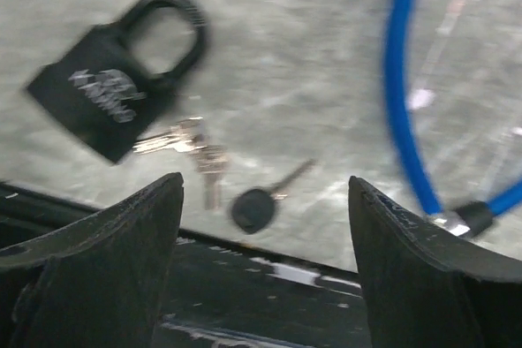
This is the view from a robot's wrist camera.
Which way would a fan aimed from the key at <212, 160> at the black padlock push the air, right or left as seen by the camera? Format: JSON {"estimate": "left"}
Which side of the key at <212, 160>, left or right from the camera's view, can a gripper come in from sideways with no risk of bumping the black padlock? Format: JSON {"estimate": "right"}
In a NumPy image array indexed as img[row, col] with row 0 at the top, is the row index of the key at <212, 160> smaller than that of the black padlock? Format: JSON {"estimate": "no"}
